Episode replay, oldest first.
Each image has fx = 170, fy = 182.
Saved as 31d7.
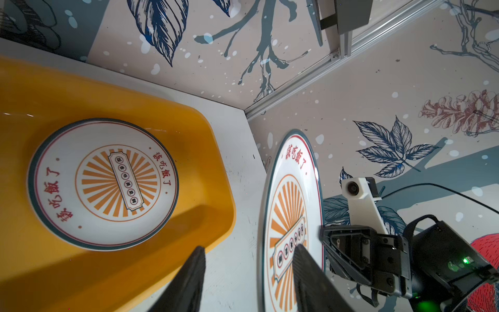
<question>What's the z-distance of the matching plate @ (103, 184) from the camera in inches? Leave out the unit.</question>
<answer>9.5</answer>
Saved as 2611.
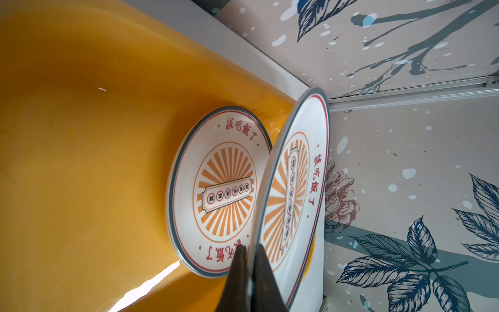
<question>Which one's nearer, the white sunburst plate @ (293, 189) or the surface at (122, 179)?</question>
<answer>surface at (122, 179)</answer>
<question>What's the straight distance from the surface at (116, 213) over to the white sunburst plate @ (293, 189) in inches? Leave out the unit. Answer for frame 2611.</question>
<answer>6.0</answer>
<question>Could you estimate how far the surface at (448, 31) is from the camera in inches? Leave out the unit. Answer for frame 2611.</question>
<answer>11.2</answer>
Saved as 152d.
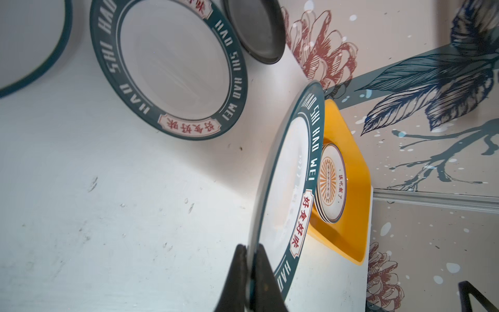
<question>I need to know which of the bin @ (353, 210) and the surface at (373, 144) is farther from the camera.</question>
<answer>surface at (373, 144)</answer>
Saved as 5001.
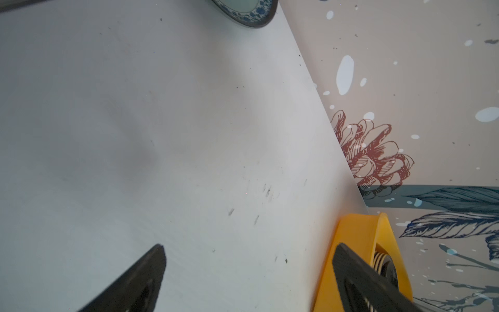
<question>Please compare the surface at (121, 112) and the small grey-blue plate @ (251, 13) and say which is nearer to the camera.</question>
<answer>surface at (121, 112)</answer>
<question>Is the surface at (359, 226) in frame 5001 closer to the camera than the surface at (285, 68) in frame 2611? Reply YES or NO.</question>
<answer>YES.</answer>
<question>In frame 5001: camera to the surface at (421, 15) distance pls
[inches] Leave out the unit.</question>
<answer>8.7</answer>
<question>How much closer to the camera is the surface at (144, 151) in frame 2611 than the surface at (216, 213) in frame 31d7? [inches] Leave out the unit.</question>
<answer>8.8</answer>
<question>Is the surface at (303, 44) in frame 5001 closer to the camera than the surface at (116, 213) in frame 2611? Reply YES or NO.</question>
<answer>NO.</answer>
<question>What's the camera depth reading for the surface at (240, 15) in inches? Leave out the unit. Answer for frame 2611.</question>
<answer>9.3</answer>
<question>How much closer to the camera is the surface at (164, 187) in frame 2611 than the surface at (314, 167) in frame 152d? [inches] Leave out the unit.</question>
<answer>2.2</answer>
